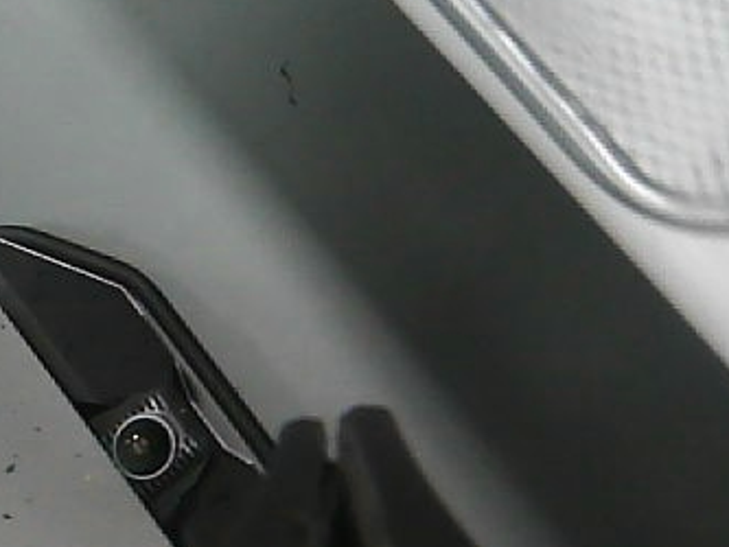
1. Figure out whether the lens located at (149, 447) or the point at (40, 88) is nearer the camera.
lens located at (149, 447)
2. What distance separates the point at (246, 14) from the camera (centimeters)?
106.4
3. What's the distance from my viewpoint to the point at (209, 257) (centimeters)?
103.9
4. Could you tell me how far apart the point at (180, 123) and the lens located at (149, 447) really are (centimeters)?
36.7
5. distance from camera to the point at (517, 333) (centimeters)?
100.1
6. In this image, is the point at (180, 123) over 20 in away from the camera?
yes
